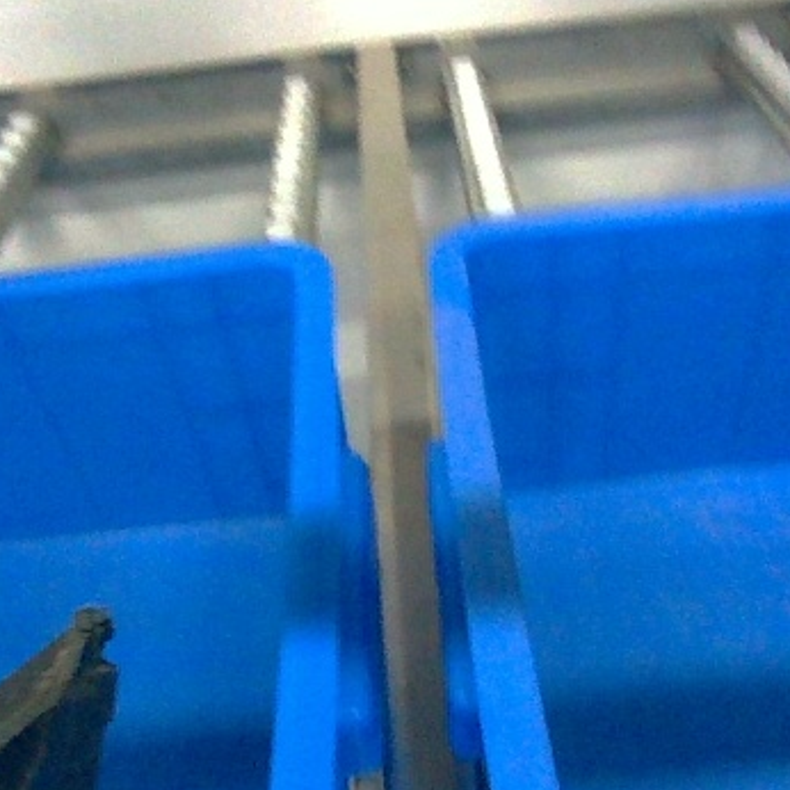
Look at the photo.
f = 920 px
- How far left/right must the TCP travel to sit in line with the shallow blue plastic tray at (754, 425)? [cm] Number only. Positive means left.
= -16.3
- How much further along its pointing direction must the tool tip go to reach the level of the shallow blue plastic tray at (754, 425)? [cm] Number only.
= 32.6
